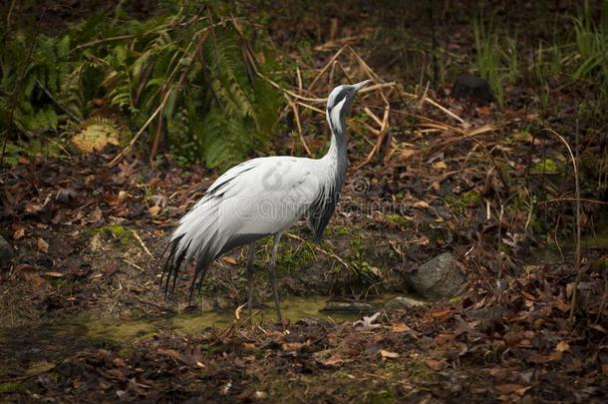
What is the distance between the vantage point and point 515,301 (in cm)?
1041

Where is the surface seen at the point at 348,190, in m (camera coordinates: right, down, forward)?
(0.41, -0.11, 15.55)

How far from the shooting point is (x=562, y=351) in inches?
366

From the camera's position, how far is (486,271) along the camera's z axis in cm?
1234

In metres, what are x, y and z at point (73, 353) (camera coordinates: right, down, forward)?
(-1.50, 0.98, 10.84)

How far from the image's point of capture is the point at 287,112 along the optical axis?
57.7 ft

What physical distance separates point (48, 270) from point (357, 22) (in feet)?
36.8

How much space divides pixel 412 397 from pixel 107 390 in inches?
67.2

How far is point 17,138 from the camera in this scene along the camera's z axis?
16.8 m

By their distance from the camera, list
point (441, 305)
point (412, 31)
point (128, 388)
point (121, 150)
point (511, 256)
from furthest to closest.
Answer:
point (412, 31) > point (121, 150) > point (511, 256) > point (441, 305) > point (128, 388)

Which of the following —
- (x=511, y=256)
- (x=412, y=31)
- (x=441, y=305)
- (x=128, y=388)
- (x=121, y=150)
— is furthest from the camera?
(x=412, y=31)

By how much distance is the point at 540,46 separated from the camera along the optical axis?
20359 millimetres

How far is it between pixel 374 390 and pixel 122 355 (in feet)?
6.34

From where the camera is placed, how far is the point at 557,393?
8.68 meters

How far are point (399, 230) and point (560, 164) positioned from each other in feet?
9.02

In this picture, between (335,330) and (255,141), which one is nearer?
(335,330)

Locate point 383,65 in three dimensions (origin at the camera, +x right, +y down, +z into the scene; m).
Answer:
(0.99, -1.71, 20.95)

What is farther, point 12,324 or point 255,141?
point 255,141

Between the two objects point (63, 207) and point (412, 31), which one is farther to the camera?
point (412, 31)

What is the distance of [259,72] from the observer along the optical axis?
17.1 m

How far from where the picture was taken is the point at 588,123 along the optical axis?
17.6m

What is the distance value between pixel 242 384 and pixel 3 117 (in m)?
7.67

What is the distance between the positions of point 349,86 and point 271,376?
412cm
